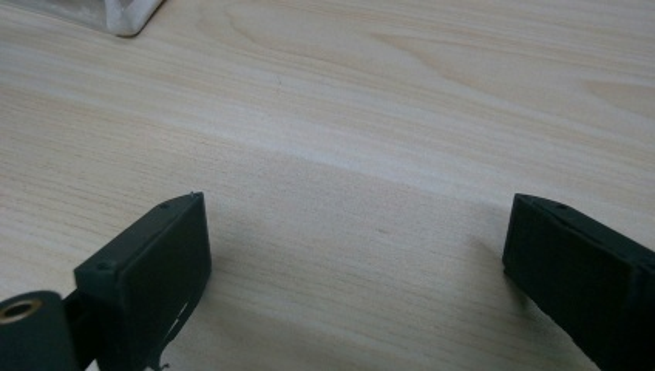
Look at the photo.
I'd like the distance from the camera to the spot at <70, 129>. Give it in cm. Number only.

12.3

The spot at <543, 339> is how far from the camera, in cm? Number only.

9.2

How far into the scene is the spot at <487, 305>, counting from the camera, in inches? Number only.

3.8

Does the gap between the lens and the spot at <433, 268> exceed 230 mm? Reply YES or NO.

NO

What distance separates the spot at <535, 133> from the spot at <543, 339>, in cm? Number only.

7.2

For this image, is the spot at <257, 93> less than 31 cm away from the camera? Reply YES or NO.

YES

